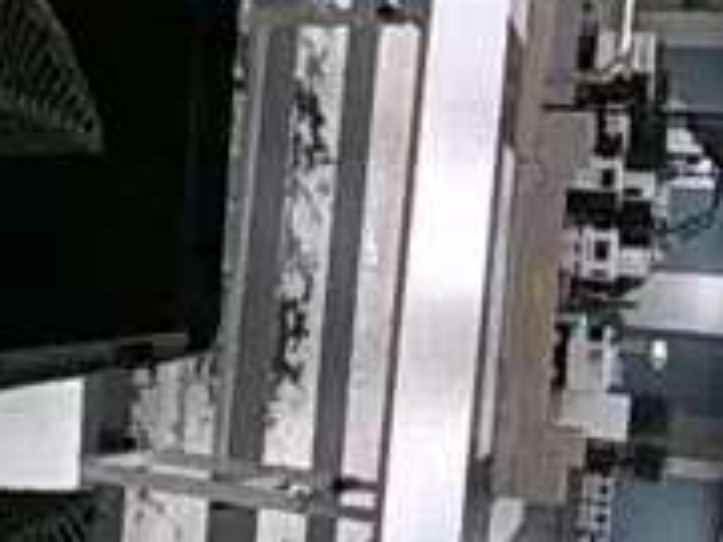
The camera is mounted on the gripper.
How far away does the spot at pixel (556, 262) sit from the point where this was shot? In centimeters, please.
778
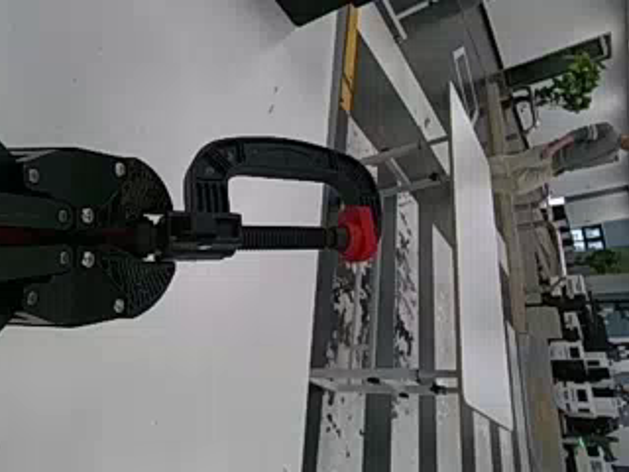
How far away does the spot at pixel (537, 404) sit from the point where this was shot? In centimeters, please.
616
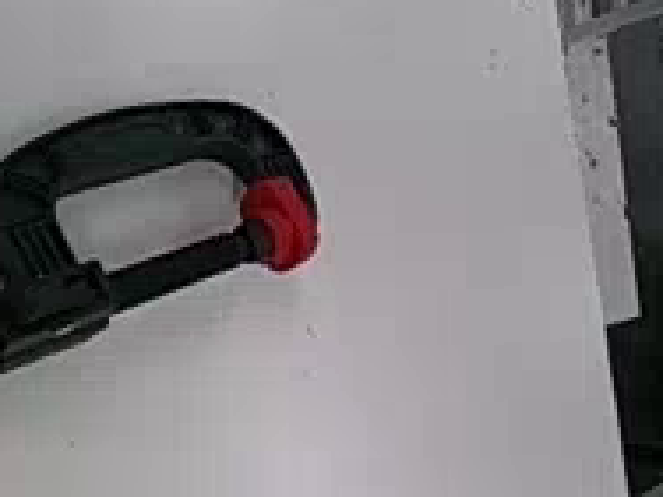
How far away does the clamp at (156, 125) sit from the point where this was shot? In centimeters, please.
24
